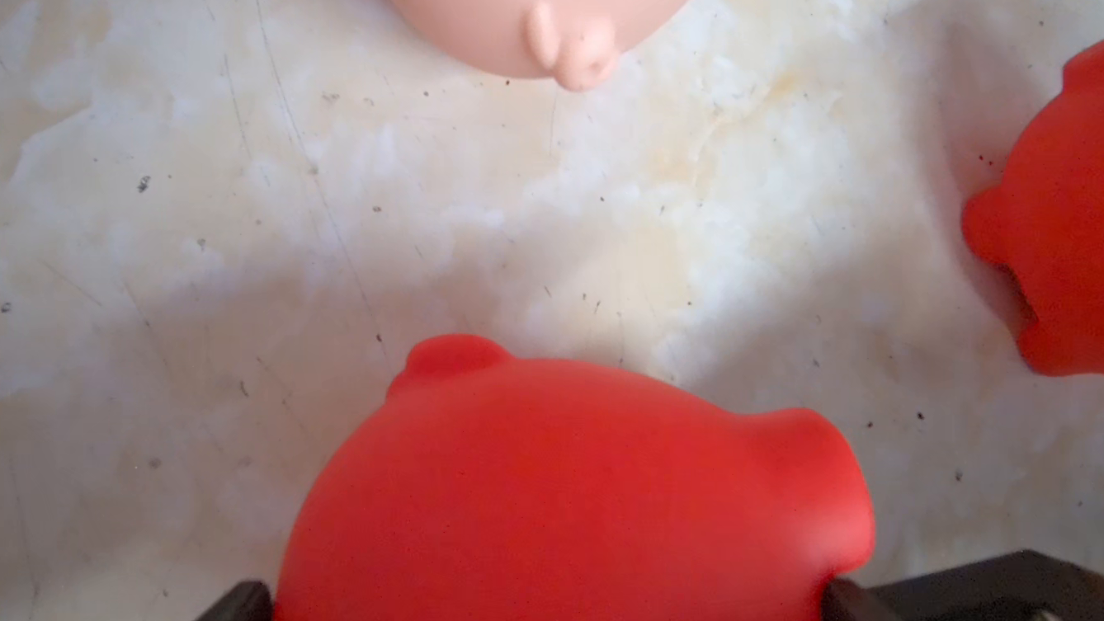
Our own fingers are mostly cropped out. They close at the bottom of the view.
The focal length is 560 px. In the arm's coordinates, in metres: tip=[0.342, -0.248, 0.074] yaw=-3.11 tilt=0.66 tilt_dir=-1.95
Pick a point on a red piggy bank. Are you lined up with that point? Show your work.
Red piggy bank: pixel (568, 548)
Where the gripper would land if lowered vertically: (540, 612)
Error right in the image ~ -0.002 m
Error up in the image ~ 0.016 m
Image right, in the arm's axes = (cos(yaw), sin(yaw)) = (cos(-3.11), sin(-3.11)) = (-1.000, -0.032)
Image up, in the arm's axes = (-sin(yaw), cos(yaw)) = (0.032, -1.000)
Move = error right * image right + error up * image up = -0.002 * (-1.000, -0.032) + 0.016 * (0.032, -1.000) = (0.003, -0.016) m
New position = tip + move = (0.342, -0.248) + (0.003, -0.016) = (0.345, -0.264) m
Distance to move = sqrt(0.003**2 + (-0.016)**2) = 0.016 m
Lined up (within 0.02 m)? 0.016 < 0.02, so yes
